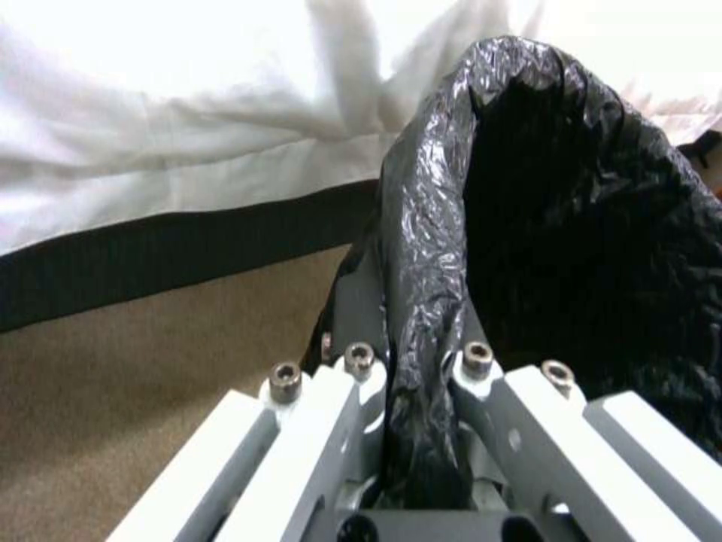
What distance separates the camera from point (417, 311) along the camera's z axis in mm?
104

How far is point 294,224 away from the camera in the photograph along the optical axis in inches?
11.84

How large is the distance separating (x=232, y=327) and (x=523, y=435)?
48.3cm

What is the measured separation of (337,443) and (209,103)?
9.7 cm

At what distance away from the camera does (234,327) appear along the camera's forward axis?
1.689ft

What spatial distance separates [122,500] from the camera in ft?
1.265

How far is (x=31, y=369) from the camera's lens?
1.309ft

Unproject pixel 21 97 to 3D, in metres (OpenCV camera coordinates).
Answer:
(-0.091, -0.034, 0.099)

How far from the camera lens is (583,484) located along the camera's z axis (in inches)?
2.59

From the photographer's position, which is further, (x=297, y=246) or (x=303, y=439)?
(x=297, y=246)

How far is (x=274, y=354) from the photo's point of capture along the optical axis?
0.523 m

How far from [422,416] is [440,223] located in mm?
45

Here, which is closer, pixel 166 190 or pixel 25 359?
pixel 166 190

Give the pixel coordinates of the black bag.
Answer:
(571, 226)

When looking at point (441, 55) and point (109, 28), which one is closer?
point (109, 28)

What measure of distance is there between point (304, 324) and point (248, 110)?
44.2 centimetres

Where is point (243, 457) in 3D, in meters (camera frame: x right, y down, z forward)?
(-0.024, 0.030, 0.076)

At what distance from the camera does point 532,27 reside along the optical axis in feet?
0.610
